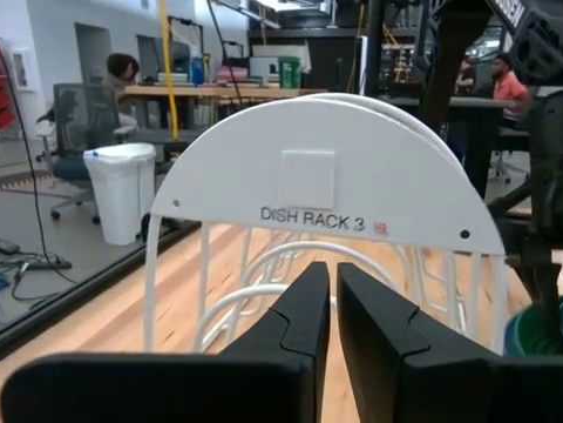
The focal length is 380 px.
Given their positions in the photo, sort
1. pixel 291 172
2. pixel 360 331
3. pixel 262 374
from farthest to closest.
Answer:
1. pixel 291 172
2. pixel 360 331
3. pixel 262 374

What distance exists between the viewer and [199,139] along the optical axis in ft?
0.587

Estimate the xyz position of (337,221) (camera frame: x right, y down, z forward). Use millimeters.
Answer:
(24, 4, 161)

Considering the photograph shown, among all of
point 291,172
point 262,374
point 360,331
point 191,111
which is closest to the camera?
point 262,374

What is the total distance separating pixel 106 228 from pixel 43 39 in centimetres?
314.9

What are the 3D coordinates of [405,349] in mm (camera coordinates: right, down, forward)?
(20, 22, 60)

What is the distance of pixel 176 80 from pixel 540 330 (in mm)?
3005

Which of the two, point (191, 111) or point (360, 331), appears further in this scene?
point (191, 111)

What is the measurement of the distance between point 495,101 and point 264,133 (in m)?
1.156

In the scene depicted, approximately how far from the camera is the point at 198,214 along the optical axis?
18.5 centimetres

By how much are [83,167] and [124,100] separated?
67.3cm

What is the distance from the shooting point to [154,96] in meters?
3.038

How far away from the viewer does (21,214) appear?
10.759 ft

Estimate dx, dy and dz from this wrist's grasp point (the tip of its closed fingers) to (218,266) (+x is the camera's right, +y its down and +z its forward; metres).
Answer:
(-0.105, 0.058, 0.443)

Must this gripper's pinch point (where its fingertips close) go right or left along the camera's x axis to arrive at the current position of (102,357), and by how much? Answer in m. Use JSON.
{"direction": "left", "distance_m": 0.032}

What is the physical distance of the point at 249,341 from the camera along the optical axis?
0.209 ft

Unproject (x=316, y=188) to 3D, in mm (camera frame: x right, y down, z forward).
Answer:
(15, -10, 161)

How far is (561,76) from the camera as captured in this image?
27.7cm

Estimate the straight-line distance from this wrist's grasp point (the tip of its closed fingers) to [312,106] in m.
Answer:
0.080

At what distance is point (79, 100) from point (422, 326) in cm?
375.4

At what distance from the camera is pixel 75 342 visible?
0.387m

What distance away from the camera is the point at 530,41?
296 millimetres

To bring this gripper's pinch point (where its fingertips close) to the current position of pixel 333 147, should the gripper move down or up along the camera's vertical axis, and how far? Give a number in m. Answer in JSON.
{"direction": "up", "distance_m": 0.047}

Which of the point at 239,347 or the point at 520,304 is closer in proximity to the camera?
the point at 239,347

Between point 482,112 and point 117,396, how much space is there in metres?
1.275

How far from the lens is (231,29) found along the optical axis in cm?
448.2

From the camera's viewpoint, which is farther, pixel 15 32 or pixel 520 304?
pixel 15 32
